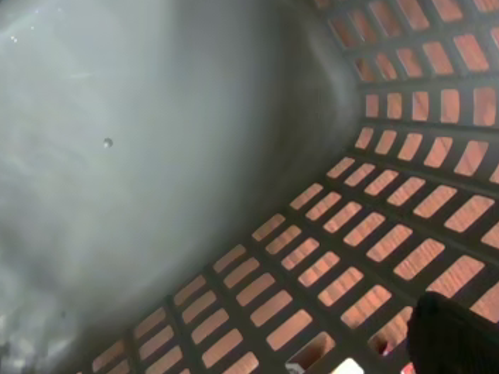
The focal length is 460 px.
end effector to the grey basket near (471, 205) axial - 4.7in
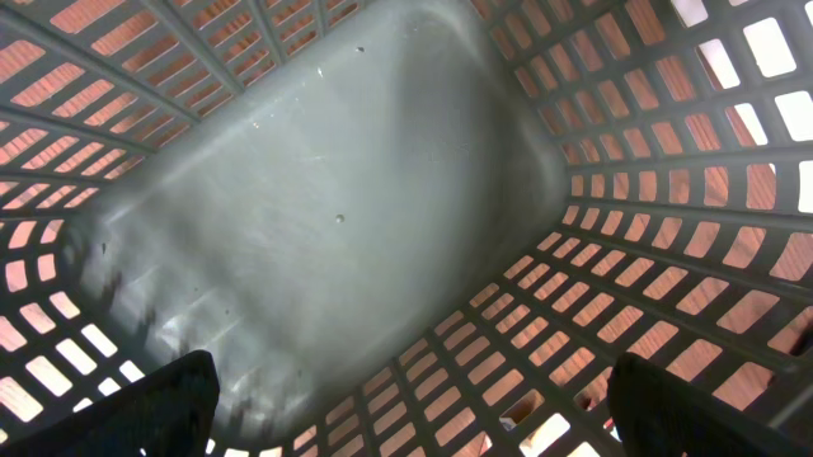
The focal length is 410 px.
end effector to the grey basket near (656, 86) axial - 7.2in
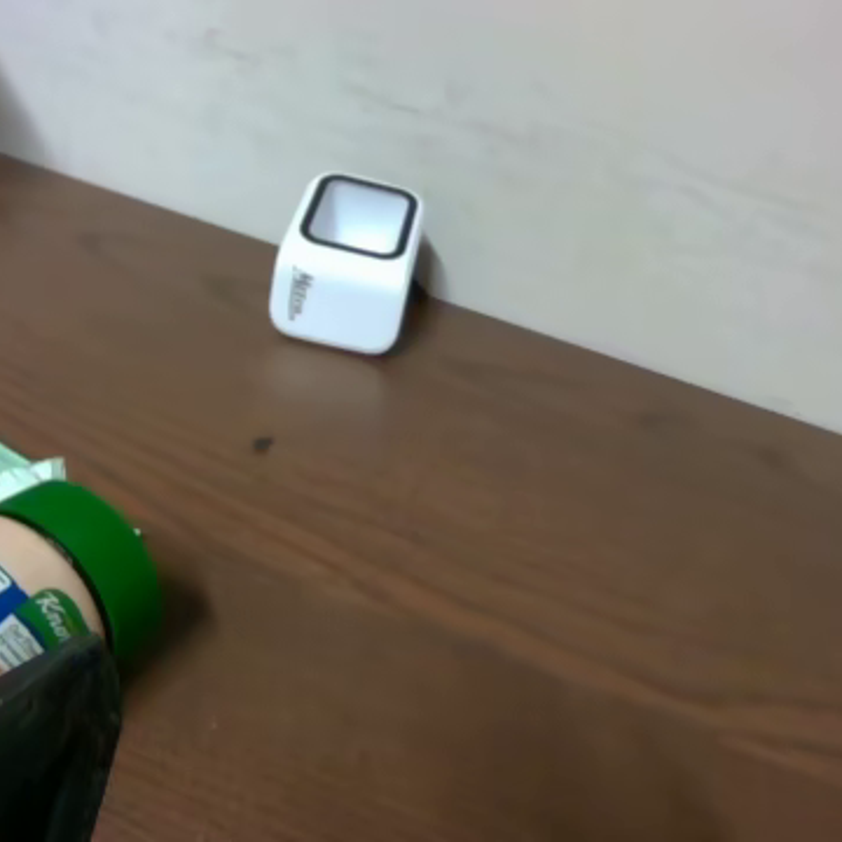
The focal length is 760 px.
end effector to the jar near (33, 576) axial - 4.3in
